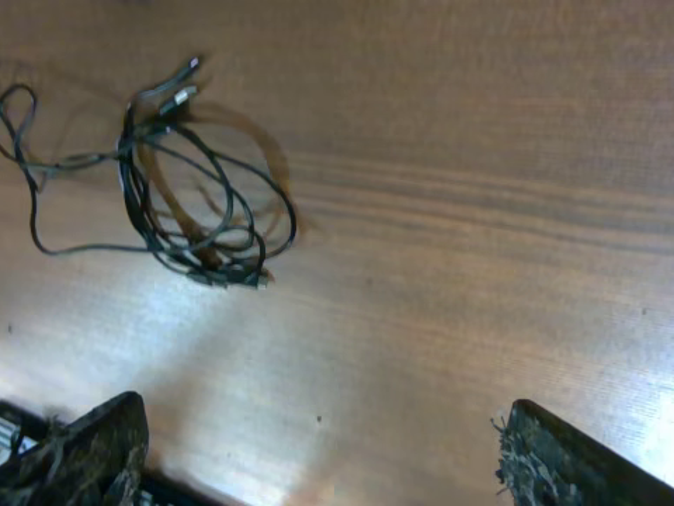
the surface at [327, 101] distance to camera: 27.4cm
the surface at [584, 276] depth estimate: 24.0cm
distance between the surface at [584, 276] and the surface at [3, 37]: 49.0cm
